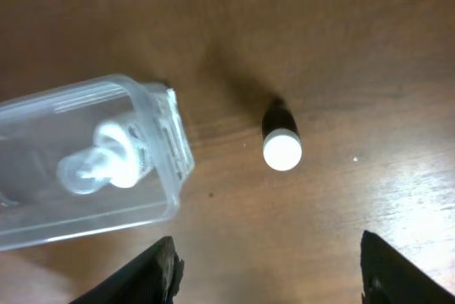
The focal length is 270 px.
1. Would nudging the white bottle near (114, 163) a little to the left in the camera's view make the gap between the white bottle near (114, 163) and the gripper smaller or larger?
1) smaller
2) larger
2)
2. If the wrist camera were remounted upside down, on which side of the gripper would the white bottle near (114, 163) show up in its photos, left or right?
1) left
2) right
2)
